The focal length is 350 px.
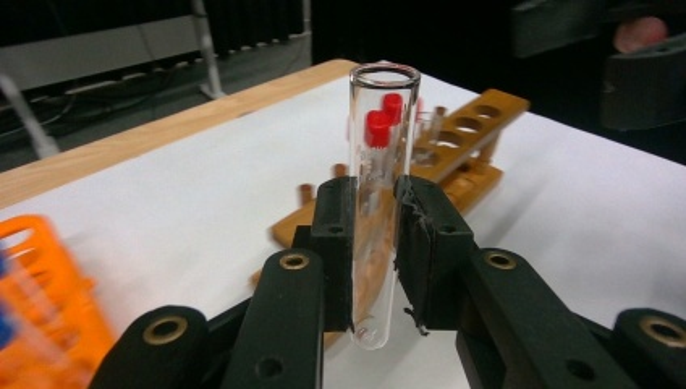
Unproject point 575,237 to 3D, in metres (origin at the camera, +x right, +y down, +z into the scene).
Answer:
(0.197, 0.036, 0.293)

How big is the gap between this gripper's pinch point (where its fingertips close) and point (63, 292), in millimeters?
177

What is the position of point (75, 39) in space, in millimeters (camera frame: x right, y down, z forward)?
(-1004, -583, 1309)

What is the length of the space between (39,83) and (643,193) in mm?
1765

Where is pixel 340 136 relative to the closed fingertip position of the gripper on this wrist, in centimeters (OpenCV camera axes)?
(-1.2, -7.2, 28.4)

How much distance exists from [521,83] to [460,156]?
0.818 meters

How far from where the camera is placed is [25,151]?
1415mm

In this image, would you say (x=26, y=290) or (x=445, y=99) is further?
(x=445, y=99)

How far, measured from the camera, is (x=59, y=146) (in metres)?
1.416

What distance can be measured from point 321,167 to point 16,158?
5.355 ft

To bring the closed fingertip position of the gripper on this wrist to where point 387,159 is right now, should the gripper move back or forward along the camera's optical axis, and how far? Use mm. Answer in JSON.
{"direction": "back", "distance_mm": 41}

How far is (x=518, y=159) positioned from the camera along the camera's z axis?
37.7 centimetres

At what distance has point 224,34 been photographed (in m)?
2.120

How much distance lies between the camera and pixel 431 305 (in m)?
0.072

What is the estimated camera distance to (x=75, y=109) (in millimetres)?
1649

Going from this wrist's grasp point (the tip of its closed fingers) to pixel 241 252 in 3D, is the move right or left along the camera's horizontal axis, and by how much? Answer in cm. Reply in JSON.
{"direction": "left", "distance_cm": 8.7}

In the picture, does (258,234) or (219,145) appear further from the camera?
(219,145)

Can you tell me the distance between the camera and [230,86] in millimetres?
1888

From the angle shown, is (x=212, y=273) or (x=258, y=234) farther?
(x=258, y=234)

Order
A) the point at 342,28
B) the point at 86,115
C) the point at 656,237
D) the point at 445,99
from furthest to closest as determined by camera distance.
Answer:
the point at 86,115
the point at 342,28
the point at 445,99
the point at 656,237

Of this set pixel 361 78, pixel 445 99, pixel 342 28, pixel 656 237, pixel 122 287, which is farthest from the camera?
pixel 342 28

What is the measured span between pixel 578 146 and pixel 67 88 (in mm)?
2147

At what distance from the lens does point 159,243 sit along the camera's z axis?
269mm

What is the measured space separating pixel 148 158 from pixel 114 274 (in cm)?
14.6

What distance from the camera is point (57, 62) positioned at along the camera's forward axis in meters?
1.307

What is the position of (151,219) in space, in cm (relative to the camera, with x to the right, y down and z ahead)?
(-15.7, 2.1, 28.8)

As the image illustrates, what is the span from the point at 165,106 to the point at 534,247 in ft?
5.970
